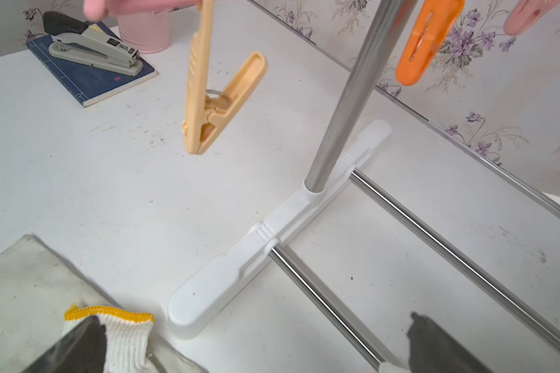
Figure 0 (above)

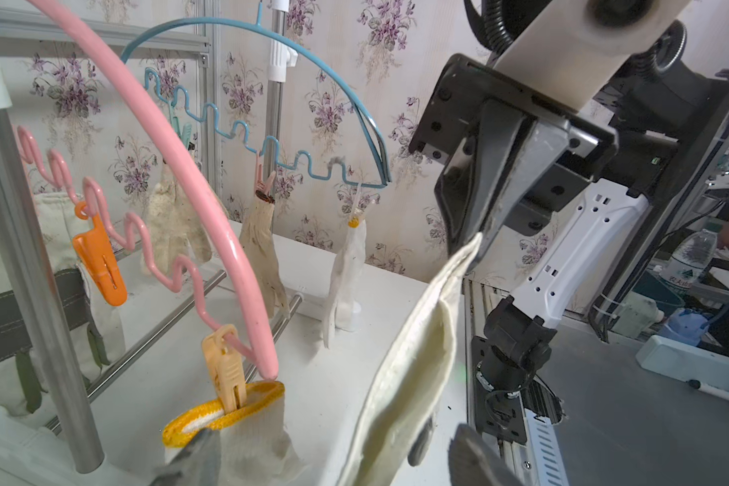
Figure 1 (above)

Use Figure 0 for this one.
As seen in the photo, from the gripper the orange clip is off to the right.
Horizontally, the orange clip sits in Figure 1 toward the left.
